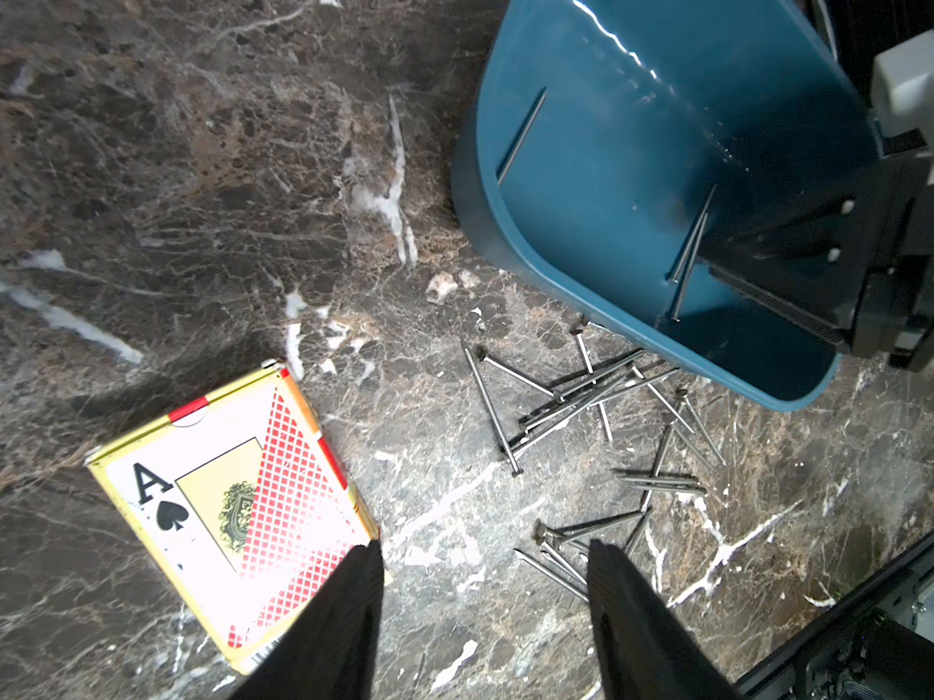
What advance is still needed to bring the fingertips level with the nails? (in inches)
~5.3 in.
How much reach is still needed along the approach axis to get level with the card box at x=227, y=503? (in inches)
~1.8 in.
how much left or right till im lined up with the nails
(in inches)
2.8 in right.
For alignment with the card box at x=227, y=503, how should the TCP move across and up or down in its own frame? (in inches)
3.9 in left, 1.3 in down.
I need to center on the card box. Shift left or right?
Left.
